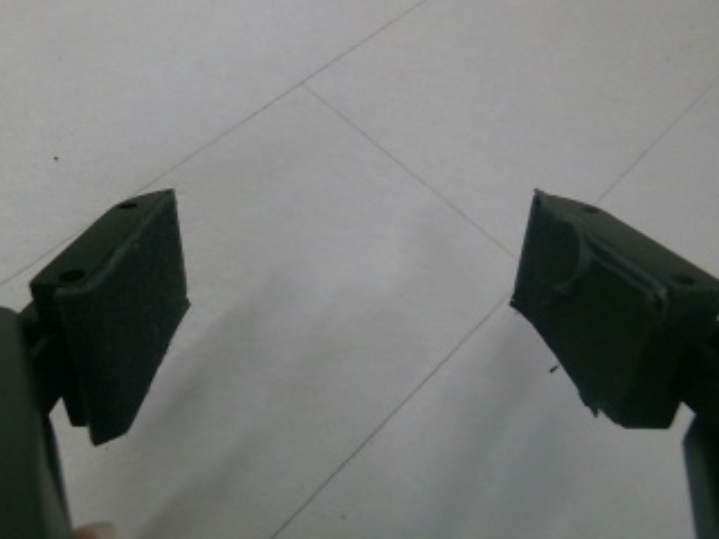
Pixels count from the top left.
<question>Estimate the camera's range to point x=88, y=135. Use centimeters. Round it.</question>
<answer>Roughly 14 centimeters</answer>
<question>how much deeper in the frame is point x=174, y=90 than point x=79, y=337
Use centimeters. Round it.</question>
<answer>Roughly 8 centimeters</answer>
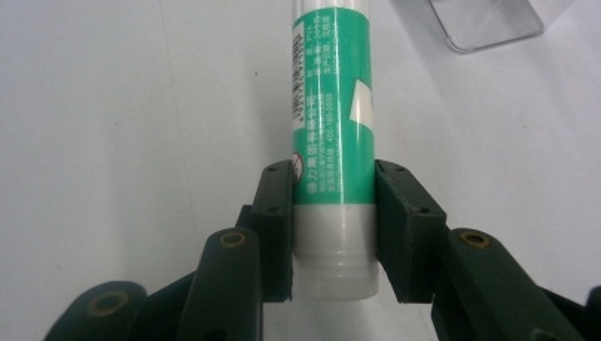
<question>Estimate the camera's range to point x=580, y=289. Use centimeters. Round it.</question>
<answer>Roughly 14 centimeters</answer>
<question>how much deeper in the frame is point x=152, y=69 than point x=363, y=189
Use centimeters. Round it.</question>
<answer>Roughly 11 centimeters</answer>
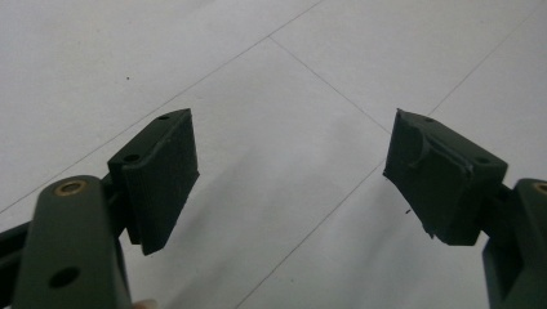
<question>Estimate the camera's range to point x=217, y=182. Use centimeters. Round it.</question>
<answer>Roughly 12 centimeters</answer>
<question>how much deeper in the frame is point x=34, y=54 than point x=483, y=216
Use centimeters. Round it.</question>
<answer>Roughly 8 centimeters</answer>
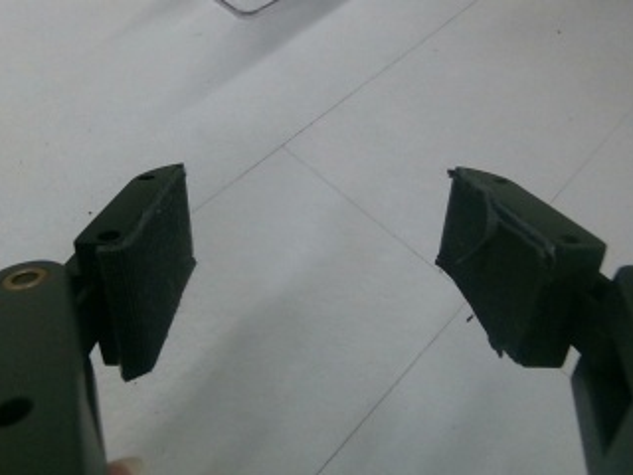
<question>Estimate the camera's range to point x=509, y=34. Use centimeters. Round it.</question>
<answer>Roughly 22 centimeters</answer>
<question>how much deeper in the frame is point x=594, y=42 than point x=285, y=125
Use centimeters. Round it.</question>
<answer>Roughly 3 centimeters</answer>
